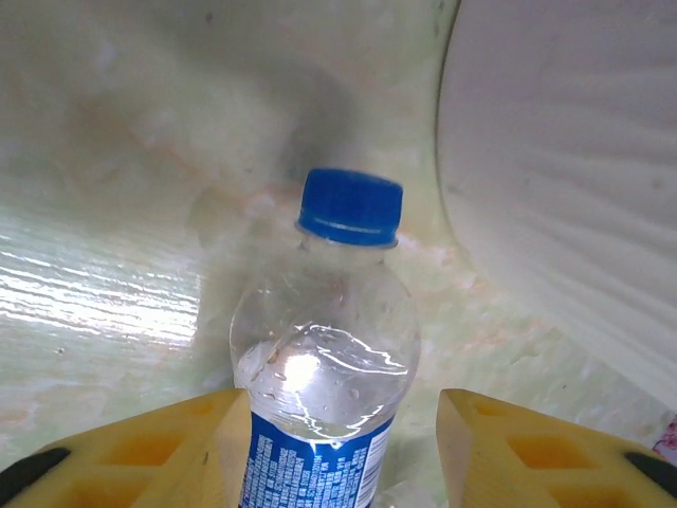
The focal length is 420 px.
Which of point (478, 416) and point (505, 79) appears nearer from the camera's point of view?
point (478, 416)

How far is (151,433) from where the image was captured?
71 millimetres

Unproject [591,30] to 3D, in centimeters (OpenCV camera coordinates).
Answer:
(6.2, -5.5, 10.1)

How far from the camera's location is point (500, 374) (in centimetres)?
26.5

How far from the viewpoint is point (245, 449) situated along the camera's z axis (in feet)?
0.296

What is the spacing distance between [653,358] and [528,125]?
0.239ft

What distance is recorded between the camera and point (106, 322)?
0.131 meters

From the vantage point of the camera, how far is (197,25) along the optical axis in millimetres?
110

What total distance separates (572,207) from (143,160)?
4.71 inches

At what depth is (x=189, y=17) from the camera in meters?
0.109

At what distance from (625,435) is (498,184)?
47.2 centimetres

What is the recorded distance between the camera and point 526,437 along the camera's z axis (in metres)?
0.071

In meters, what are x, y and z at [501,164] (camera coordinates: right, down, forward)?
(0.052, -0.028, 0.132)

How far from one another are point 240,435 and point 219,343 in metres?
0.073

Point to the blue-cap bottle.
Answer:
(323, 349)

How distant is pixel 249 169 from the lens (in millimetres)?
133

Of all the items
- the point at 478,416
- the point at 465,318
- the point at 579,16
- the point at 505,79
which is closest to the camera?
the point at 478,416

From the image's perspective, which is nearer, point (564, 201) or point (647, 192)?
point (647, 192)
